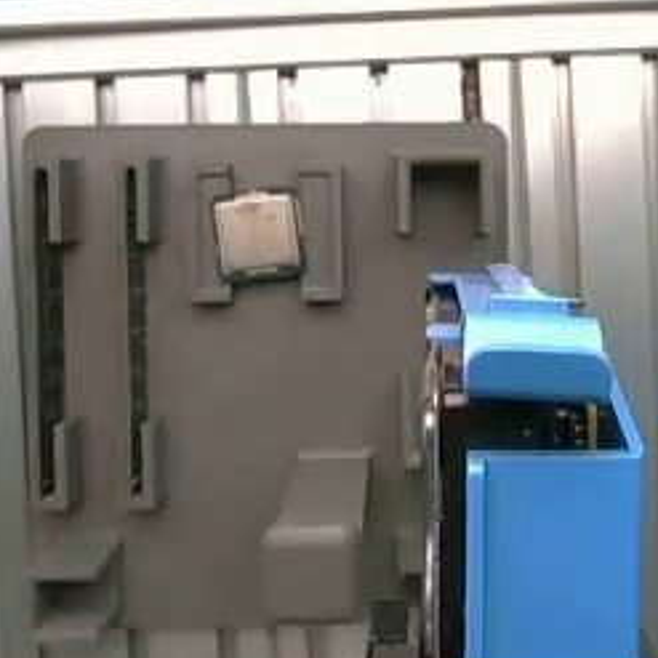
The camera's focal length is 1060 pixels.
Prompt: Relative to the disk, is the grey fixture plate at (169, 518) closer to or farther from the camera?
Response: farther

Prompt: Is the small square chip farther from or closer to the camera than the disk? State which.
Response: farther

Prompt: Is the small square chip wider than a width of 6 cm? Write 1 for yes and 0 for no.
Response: 0

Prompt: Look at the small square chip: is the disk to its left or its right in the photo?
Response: right

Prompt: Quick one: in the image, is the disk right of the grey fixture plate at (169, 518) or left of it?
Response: right

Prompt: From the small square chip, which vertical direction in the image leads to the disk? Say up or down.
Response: down

